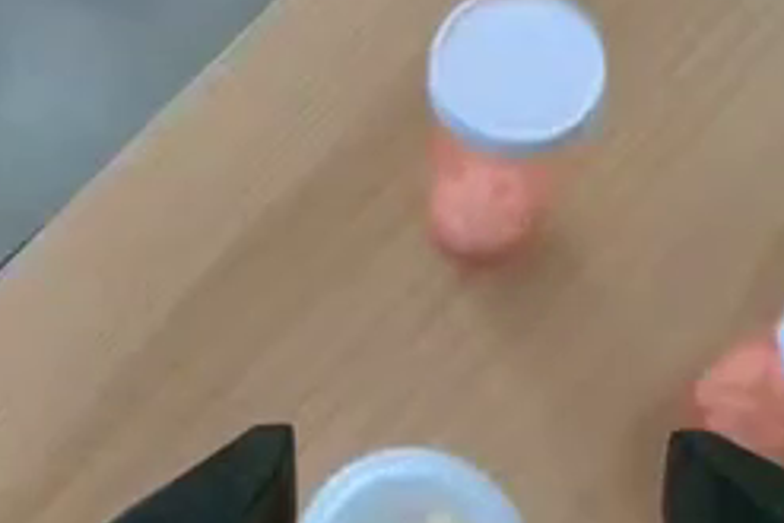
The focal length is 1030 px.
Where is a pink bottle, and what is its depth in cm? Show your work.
Pixel: (515, 52)
Opposite edges: (439, 125), (588, 125)
Span in the image = 588 - 439 = 149 px
True span ~ 2.2 cm
Depth = focal length * true span / span in the image = 1030 * 2.2 / 149 = 15.2 cm
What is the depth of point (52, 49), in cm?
131.1
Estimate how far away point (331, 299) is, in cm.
20.4
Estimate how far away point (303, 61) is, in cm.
22.0
